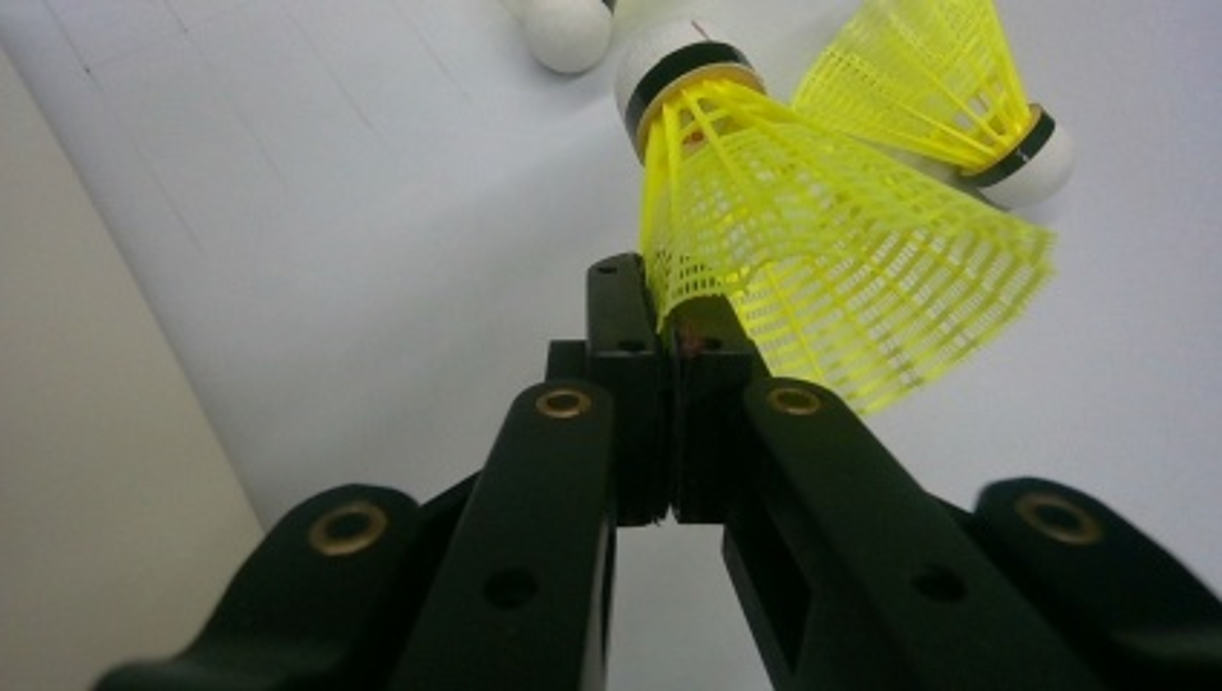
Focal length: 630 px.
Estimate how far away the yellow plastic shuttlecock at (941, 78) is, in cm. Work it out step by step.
True span ≈ 7.7 cm
Edges: (840, 31), (1067, 137)
Span in the image = √((1067 − 840)² + (137 − 31)²) = 251 px
Distance = focal length × true span ÷ span in the image = 630 × 7.7 ÷ 251 = 19.3 cm
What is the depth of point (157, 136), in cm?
18.4
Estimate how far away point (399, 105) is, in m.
0.195
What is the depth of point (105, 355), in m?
0.160
